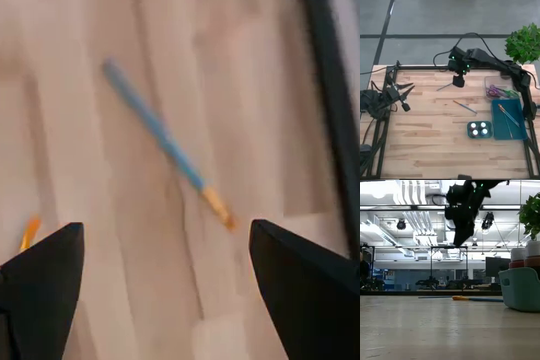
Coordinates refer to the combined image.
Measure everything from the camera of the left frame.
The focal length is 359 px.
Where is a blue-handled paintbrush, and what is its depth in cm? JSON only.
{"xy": [163, 141], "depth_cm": 29.4}
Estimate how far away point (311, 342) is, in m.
0.077
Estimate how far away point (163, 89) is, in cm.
29.6
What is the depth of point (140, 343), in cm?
28.3
